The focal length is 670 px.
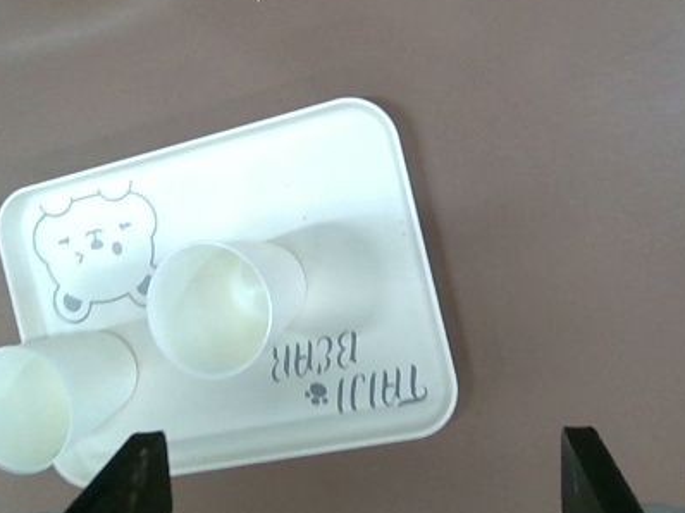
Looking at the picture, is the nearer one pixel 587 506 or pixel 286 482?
pixel 587 506

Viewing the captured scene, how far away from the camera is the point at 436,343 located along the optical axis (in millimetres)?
429

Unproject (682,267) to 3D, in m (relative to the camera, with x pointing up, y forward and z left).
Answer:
(-0.007, 0.380, -0.202)

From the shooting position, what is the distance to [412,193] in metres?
0.418

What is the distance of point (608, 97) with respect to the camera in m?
0.380

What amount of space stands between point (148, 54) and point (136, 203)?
0.345ft

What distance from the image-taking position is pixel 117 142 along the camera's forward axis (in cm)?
48.5

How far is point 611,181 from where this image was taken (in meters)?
0.386

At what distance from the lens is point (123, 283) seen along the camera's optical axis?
0.496 m

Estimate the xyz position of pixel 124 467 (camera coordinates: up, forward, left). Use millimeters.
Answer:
(-41, 139, 42)

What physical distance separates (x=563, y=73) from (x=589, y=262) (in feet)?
0.383

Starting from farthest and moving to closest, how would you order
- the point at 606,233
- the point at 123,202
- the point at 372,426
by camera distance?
1. the point at 123,202
2. the point at 372,426
3. the point at 606,233

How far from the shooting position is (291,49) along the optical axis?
1.431 feet

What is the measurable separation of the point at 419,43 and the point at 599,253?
0.566 ft

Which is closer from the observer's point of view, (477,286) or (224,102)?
(477,286)

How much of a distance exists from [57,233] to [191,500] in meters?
0.215

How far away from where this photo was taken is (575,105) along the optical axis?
0.386m

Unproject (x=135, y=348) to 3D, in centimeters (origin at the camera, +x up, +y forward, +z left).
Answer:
(-6.4, 50.0, 14.7)

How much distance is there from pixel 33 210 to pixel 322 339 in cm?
23.8

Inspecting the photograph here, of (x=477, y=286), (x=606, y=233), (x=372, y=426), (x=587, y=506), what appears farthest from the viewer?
(x=372, y=426)

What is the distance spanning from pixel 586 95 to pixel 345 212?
0.168 meters

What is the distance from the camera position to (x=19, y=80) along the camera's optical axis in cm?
50.3

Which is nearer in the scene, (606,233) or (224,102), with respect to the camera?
(606,233)
